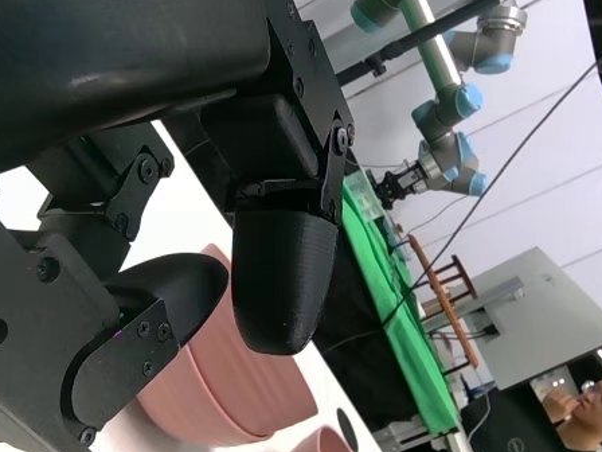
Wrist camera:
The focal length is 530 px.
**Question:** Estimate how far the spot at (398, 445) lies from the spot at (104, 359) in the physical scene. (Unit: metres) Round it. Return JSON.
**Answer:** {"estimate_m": 1.3}

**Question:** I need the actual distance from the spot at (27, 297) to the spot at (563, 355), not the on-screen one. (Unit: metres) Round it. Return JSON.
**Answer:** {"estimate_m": 1.6}

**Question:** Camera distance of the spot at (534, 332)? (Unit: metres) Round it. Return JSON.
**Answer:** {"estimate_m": 1.6}

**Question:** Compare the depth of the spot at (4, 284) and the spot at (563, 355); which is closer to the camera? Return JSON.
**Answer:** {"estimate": "spot at (4, 284)"}

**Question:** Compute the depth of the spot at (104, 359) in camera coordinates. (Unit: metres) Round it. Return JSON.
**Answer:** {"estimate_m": 0.1}

